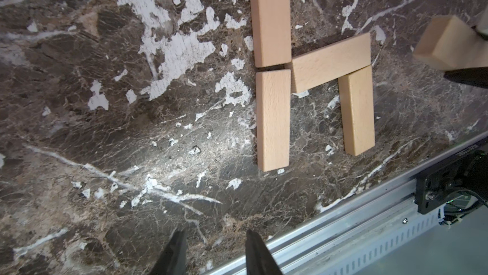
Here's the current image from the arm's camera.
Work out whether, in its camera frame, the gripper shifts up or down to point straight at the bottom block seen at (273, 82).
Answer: up
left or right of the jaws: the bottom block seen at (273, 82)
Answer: right
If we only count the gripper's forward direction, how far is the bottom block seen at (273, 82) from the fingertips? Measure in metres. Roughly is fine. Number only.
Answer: 0.11
